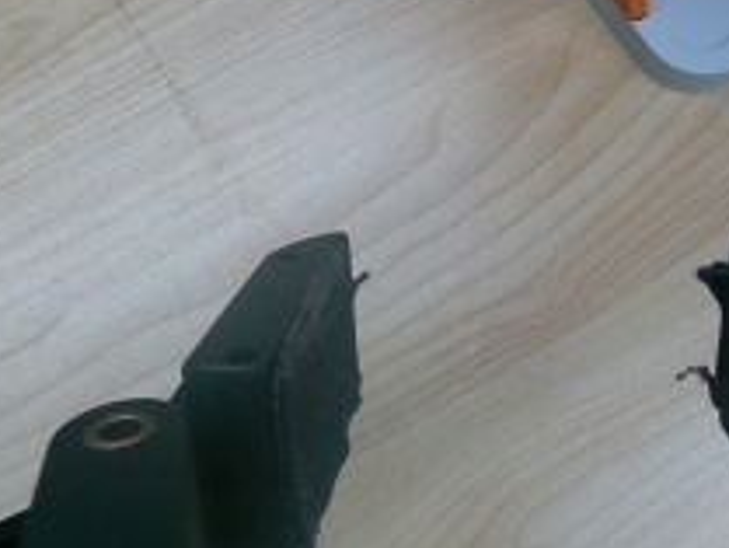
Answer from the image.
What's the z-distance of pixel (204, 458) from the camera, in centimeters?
8.2 cm
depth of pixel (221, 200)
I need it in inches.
9.8 in
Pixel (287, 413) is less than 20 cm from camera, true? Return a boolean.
true
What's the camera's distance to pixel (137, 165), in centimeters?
25.4 cm
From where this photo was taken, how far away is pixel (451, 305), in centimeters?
23.3 cm
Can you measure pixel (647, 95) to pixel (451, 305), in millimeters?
99 mm
